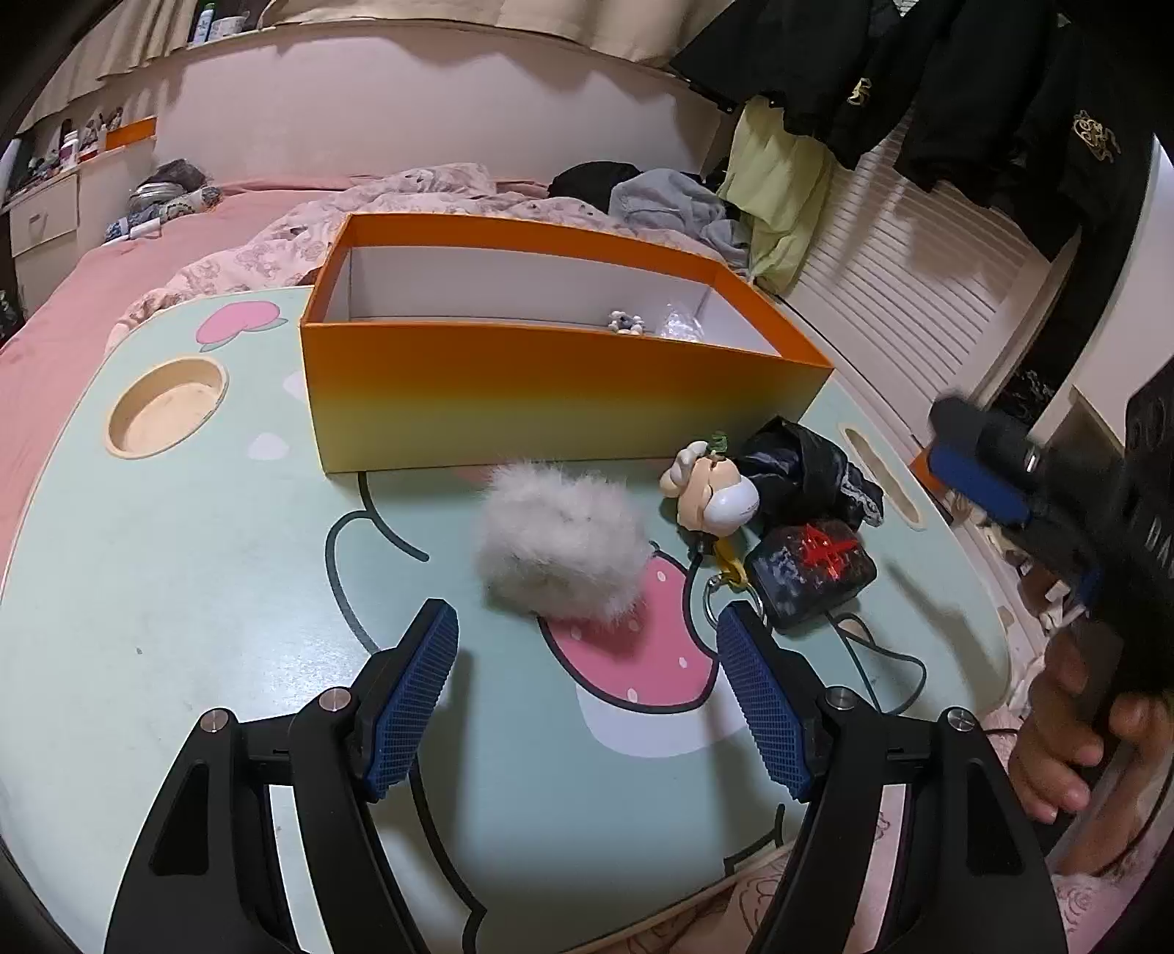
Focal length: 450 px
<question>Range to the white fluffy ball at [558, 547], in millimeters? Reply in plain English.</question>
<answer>Measured from the camera, the white fluffy ball at [558, 547] is 129mm away.</answer>
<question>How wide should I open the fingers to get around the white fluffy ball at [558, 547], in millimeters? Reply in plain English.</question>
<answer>The white fluffy ball at [558, 547] is roughly 53mm across.</answer>
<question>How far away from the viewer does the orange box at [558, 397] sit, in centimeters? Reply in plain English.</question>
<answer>The orange box at [558, 397] appears at a camera distance of 17.0cm.</answer>
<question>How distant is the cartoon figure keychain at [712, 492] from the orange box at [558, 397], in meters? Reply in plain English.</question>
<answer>From the orange box at [558, 397] to the cartoon figure keychain at [712, 492] it is 0.069m.</answer>
